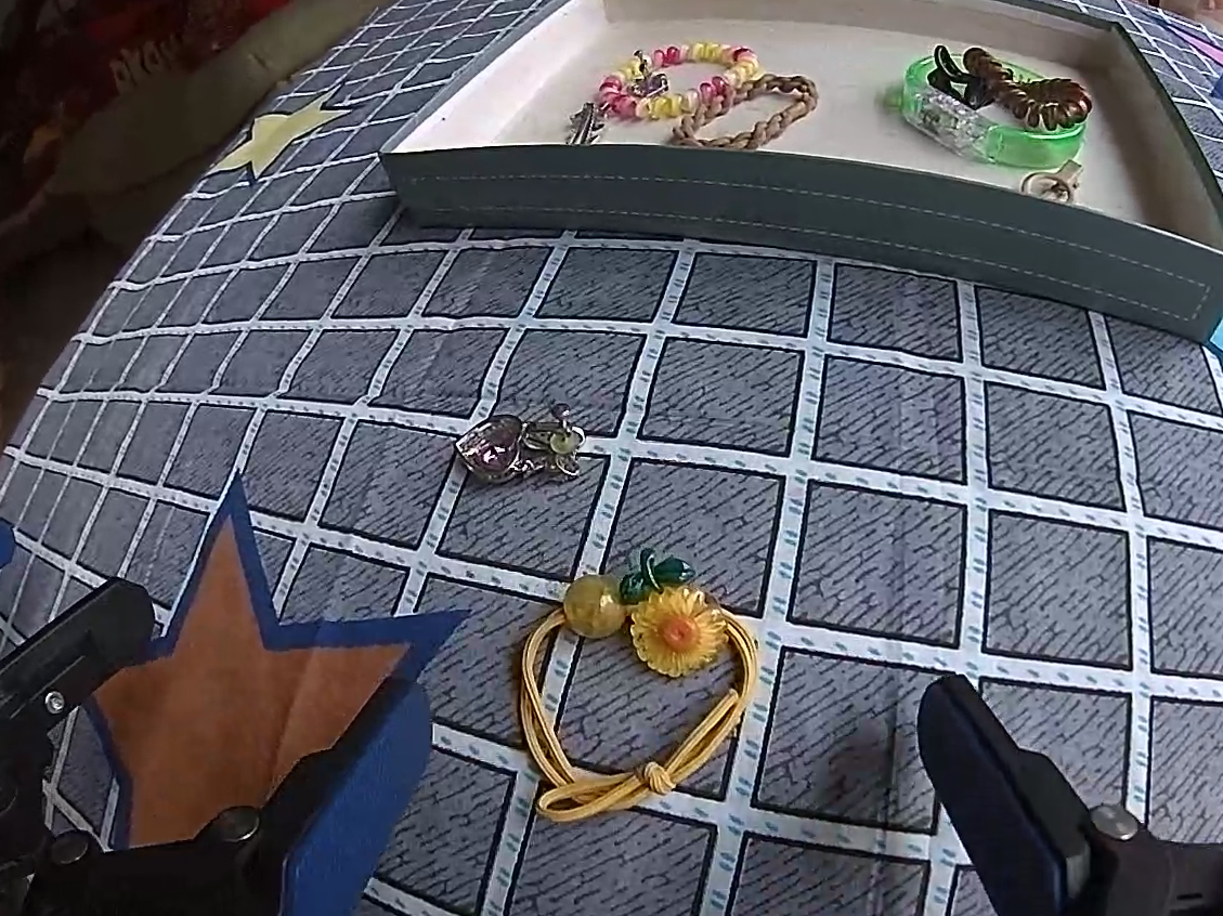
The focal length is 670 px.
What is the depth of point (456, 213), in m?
0.216
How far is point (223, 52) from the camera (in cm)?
78.1
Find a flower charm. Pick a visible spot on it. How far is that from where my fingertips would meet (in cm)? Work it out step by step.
Where the fingertips would meet: pixel (677, 689), depth ≈ 12.9 cm
Flower charm: pixel (675, 628), depth ≈ 13.1 cm
Forward = object depth − fingertip depth = 13.1 − 12.9 = 0.2 cm
Right of the fingertips ≈ 0.0 cm
Down from the fingertips ≈ -1.2 cm
Total distance = √(forward² + right² + down²) = √(0.2² + 0.0² + (-1.2)²) = 1.2 cm
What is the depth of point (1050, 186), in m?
0.185
